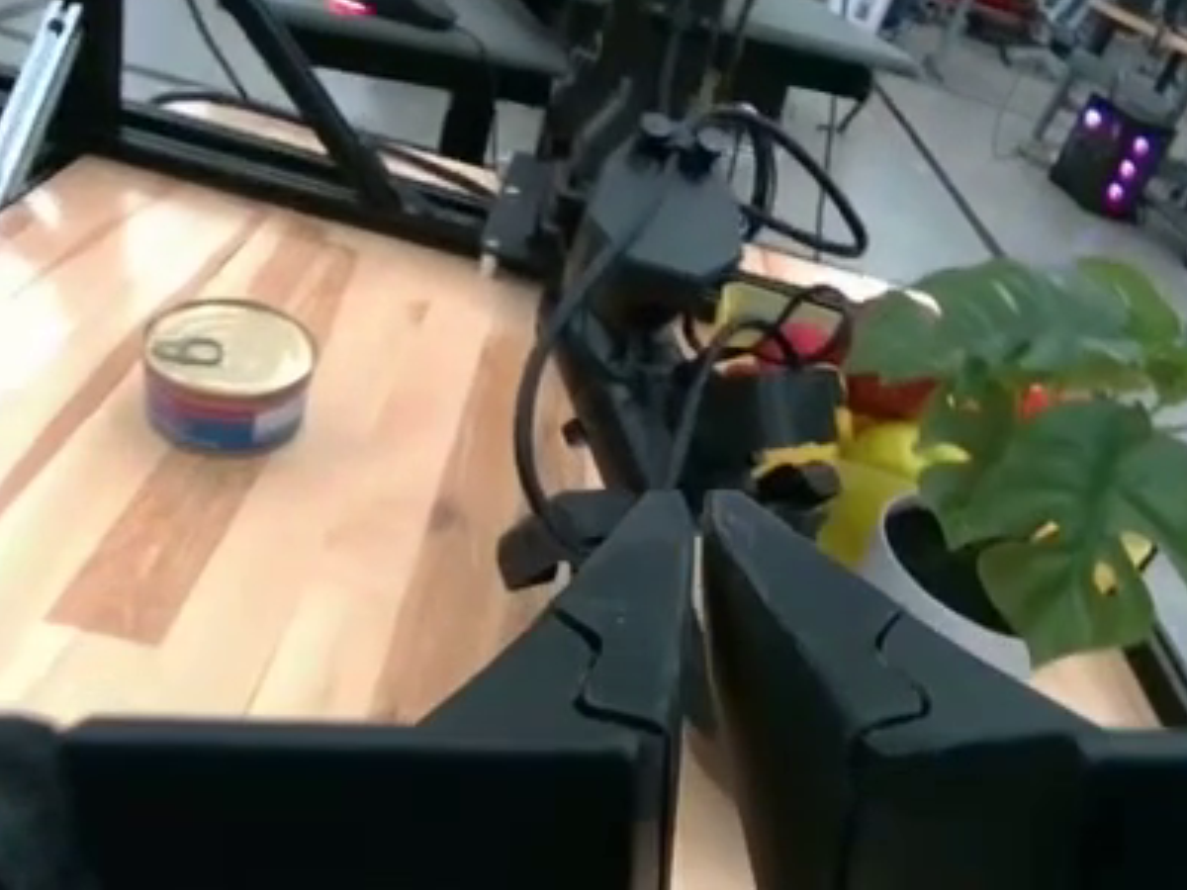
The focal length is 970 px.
Prompt: To grasp the can, what opening width is needed in inches? Tell me briefly.
Response: Around 3.0 inches across.

Prompt: What's the camera's distance to the can in inches? Tell me briefly.
Response: Estimated at 19.2 inches.

